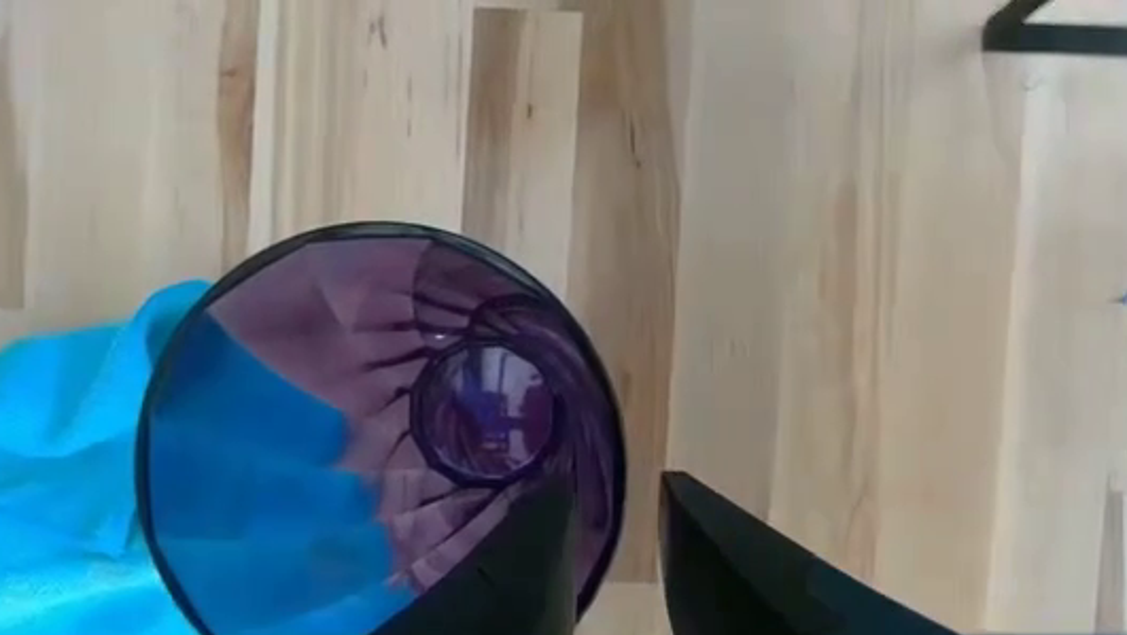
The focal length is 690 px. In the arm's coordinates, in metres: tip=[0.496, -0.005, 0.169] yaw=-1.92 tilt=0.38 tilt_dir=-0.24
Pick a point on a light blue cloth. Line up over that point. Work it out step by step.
Light blue cloth: at (9, 570)
Going straight down, the gripper lands at: (605, 437)
Gap right in the image ≈ -0.224 m
Gap up in the image ≈ -0.049 m
Image right, in the arm's axes = (cos(yaw), sin(yaw)) = (cos(-1.92), sin(-1.92)) = (-0.342, -0.940)
Image up, in the arm's axes = (-sin(yaw), cos(yaw)) = (0.940, -0.342)
Move = gap right × image right + gap up × image up = -0.224 × (-0.342, -0.940) + (-0.049) × (0.940, -0.342) = (0.031, 0.227) m
Goal = tip + move = (0.496, -0.005) + (0.031, 0.227) = (0.527, 0.222) m
Distance to move = √(0.031² + 0.227²) = 0.229 m
Lined up before moving (within 0.02 m)? 0.229 ≥ 0.02, so no
